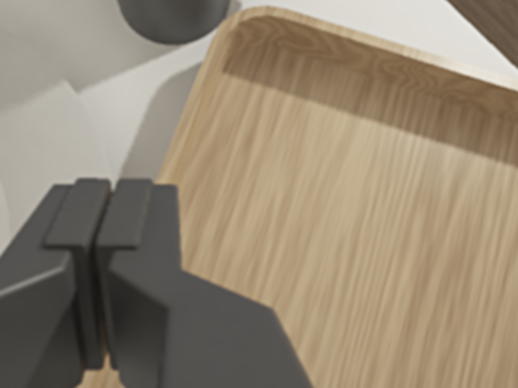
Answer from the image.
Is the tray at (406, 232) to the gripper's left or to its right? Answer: My answer: right.
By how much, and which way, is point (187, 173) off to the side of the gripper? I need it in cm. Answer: Approximately 0.4 centimeters to the right.
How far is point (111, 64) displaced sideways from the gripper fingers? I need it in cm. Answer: My estimate is 4.0 centimeters to the left.
